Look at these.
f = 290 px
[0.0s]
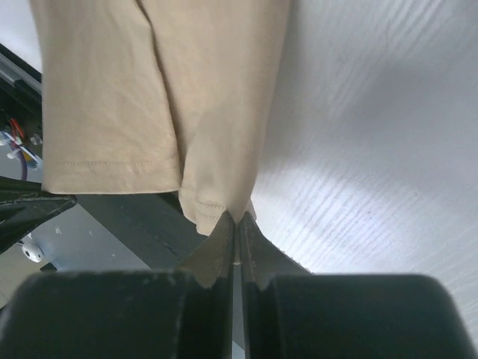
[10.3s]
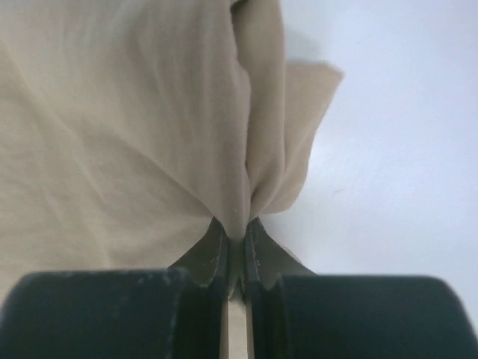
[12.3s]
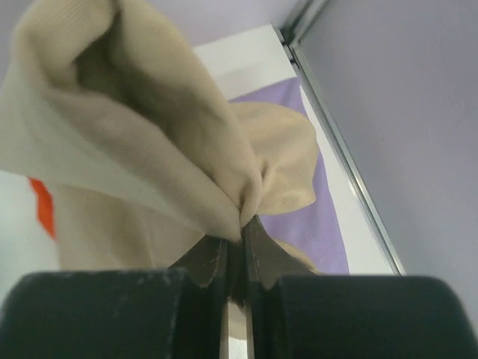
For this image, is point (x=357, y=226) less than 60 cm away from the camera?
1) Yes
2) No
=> 1
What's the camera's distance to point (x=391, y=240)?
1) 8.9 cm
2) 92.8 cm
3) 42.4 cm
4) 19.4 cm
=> 3
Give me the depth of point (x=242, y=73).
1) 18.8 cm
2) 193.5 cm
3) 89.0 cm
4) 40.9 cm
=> 4
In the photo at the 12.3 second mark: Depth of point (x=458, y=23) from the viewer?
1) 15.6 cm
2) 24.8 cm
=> 2
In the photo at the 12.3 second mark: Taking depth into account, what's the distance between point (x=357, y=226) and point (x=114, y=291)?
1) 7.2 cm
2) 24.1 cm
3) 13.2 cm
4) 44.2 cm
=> 4
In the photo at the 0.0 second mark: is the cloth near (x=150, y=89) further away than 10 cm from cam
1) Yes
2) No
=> 1
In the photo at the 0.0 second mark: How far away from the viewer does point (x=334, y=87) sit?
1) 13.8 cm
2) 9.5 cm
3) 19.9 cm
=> 1
